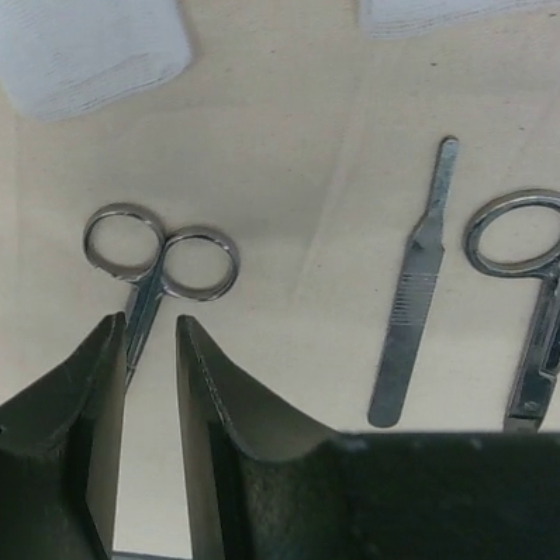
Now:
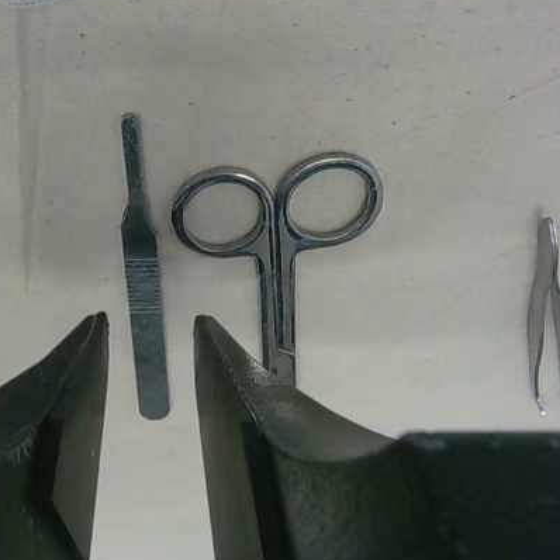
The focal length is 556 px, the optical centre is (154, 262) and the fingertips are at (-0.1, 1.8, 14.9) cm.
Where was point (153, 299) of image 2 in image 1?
[419, 312]
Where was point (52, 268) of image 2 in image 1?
[328, 277]
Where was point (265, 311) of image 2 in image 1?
[539, 333]
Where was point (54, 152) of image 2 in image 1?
[365, 170]
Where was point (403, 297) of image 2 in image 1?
out of view
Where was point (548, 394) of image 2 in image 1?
out of view
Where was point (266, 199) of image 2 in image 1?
out of view
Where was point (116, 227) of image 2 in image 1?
[402, 241]
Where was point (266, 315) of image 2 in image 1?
[540, 338]
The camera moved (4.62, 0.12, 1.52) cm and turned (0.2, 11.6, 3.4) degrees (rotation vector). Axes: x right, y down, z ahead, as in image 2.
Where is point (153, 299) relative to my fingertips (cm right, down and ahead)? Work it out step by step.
In image 1: (419, 312)
Lens distortion: small
Without the rotation = (419, 312) rotated by (-0.2, -11.6, -3.4) degrees = (294, 299)
Parallax in x = 294 − 153 = 141 px
Pixels from centre = 294 − 154 = 140 px
Depth = (focal length × move right − pixels from centre × move ahead) ÷ parallax = (556 × 4.62 − 140 × 1.52) ÷ 141 = (2568.72 − 212.8) ÷ 141 = 2355.92 ÷ 141 = 16.7 cm
Right of the camera = (x − centre x) × depth ÷ focal length = (153 − 154) × 16.7 ÷ 556 = 0.0 cm
Down from the camera = (y − centre y) × depth ÷ focal length = (299 − 262) × 16.7 ÷ 556 = 1.1 cm
From the fingertips = (right, down, depth) − fingertips = (0.0, 1.1, 16.7) − (-0.1, 1.8, 14.9) = (0.1, -0.7, 1.8) cm
Between the fingers? no
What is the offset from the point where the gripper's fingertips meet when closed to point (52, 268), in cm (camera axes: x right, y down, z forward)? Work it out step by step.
In image 1: (328, 277)
Lens distortion: small
Without the rotation = (328, 277) rotated by (-0.2, -11.6, -3.4) degrees = (211, 272)
Parallax in x = 211 − 52 = 159 px
Pixels from centre = 211 − 154 = 57 px
Depth = (focal length × move right − pixels from centre × move ahead) ÷ parallax = (556 × 4.62 − 57 × 1.52) ÷ 159 = (2568.72 − 86.64) ÷ 159 = 2482.08 ÷ 159 = 15.6 cm
Right of the camera = (x − centre x) × depth ÷ focal length = (52 − 154) × 15.6 ÷ 556 = -2.9 cm
Down from the camera = (y − centre y) × depth ÷ focal length = (268 − 262) × 15.6 ÷ 556 = 0.2 cm
From the fingertips = (right, down, depth) − fingertips = (-2.9, 0.2, 15.6) − (-0.1, 1.8, 14.9) = (-2.8, -1.6, 0.7) cm
Between the fingers? no
